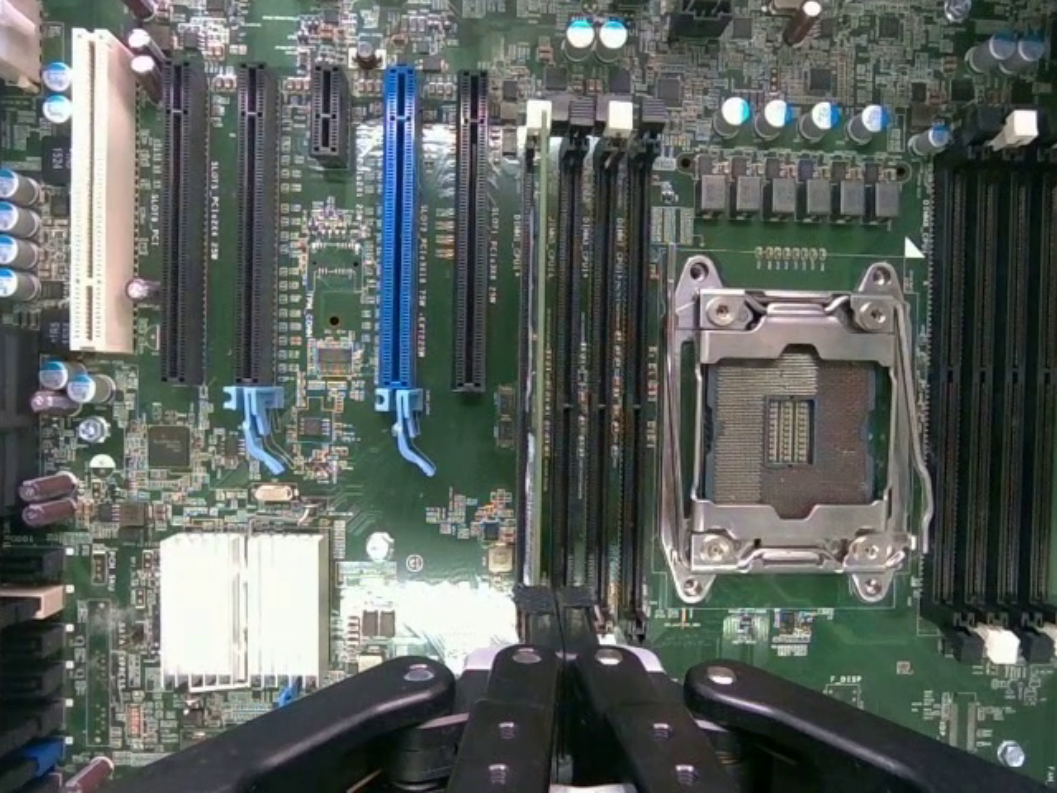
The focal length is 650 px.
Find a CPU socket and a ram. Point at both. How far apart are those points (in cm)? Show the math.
CPU socket: at (790, 432), depth ~ 19.3 cm
Ram: at (532, 364), depth ~ 18.8 cm
Gap across the image ~ 7.9 cm
Depth gap = 19.3 - 18.8 = 0.5 cm
Straight-line distance = sqrt(gap across the image**2 + depth gap**2) = sqrt(7.9**2 + 0.5**2) = 7.9 cm
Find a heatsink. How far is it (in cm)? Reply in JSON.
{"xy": [243, 607], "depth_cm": 18.0}
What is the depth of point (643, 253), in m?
0.191
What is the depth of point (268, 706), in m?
0.191
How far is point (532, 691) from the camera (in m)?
0.096
